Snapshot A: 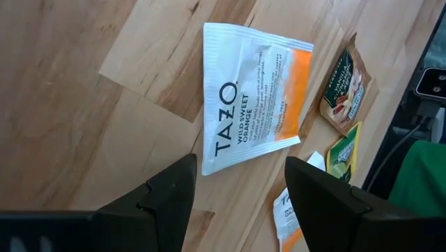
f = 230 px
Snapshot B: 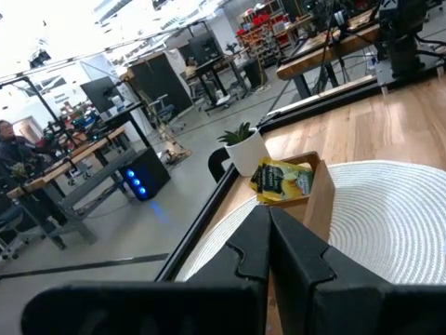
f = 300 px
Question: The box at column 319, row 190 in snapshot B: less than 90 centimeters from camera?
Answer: yes

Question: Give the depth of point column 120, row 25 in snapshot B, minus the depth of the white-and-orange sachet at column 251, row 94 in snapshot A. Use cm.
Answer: 508.2 centimeters

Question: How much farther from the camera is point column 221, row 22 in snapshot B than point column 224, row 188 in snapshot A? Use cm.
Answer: 514.1 centimeters

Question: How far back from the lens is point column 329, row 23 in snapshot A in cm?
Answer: 15.7 centimeters

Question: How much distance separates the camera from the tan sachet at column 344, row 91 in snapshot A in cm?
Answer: 18.7 centimeters

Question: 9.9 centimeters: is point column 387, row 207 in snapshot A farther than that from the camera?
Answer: no

